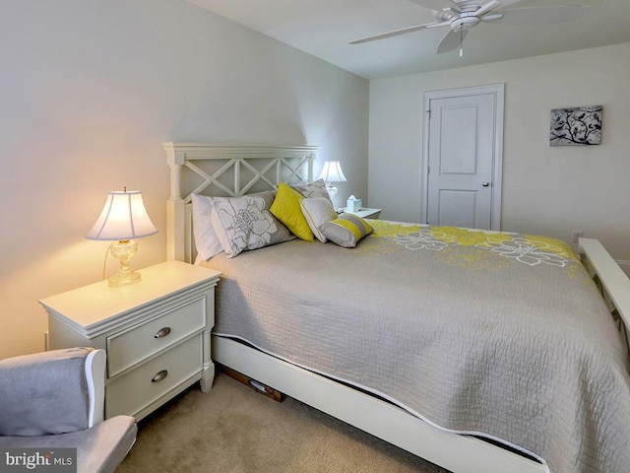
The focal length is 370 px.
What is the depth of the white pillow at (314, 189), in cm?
298.0
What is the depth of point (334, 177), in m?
3.78
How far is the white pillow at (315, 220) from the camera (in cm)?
260.0
